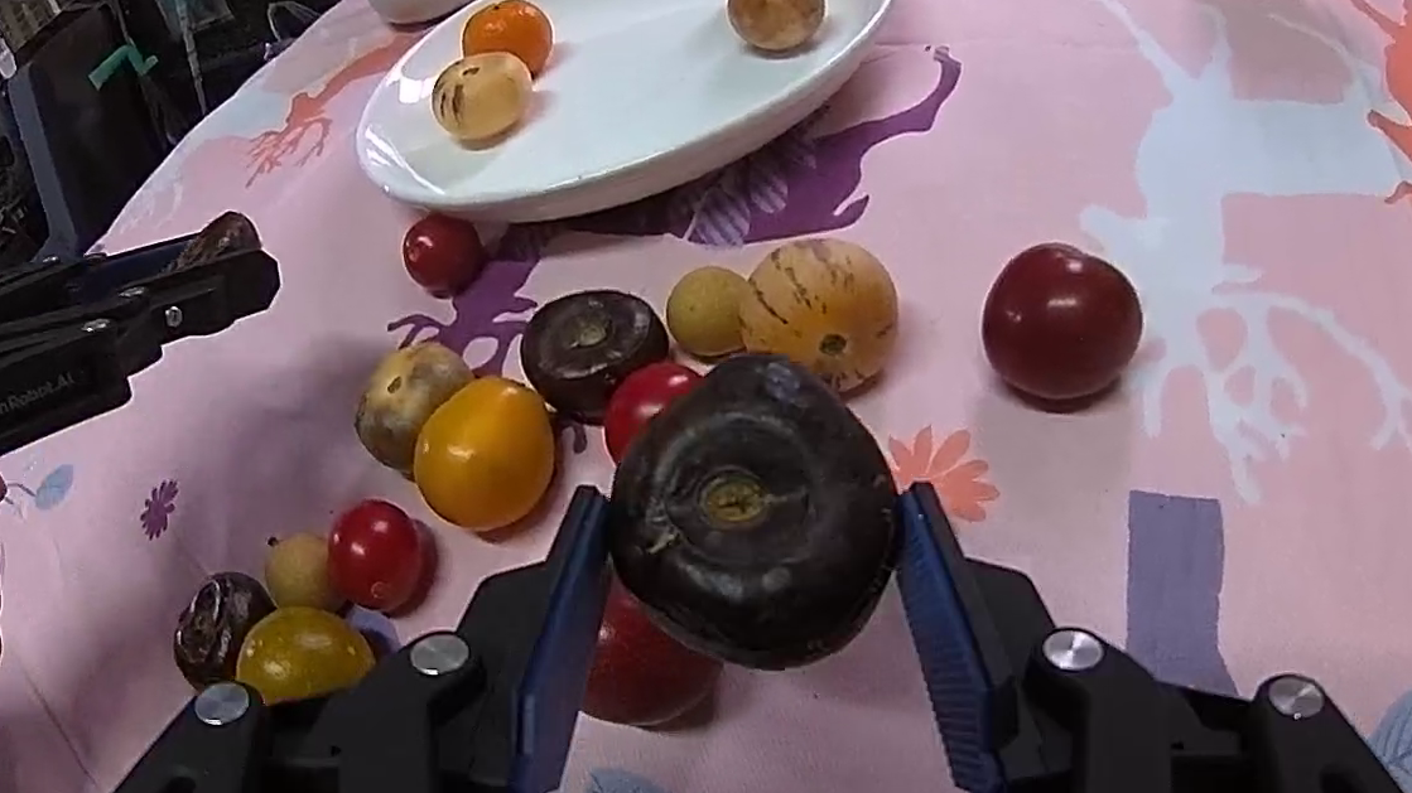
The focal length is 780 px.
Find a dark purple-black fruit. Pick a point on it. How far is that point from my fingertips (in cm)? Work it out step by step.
Where the fingertips would meet: pixel (766, 522), depth: about 12.9 cm
Dark purple-black fruit: pixel (752, 507), depth: about 10.9 cm
Forward = object depth - fingertip depth = 10.9 - 12.9 = -2.0 cm
Right of the fingertips: about -0.2 cm
Down from the fingertips: about -0.8 cm
Straight-line distance = sqrt(forward^2 + right^2 + down^2) = sqrt((-2.0)^2 + (-0.2)^2 + (-0.8)^2) = 2.2 cm
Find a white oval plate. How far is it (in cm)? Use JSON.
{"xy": [646, 97], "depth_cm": 33.0}
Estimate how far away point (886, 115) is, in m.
0.287
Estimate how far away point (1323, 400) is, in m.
0.163
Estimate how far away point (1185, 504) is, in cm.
16.1
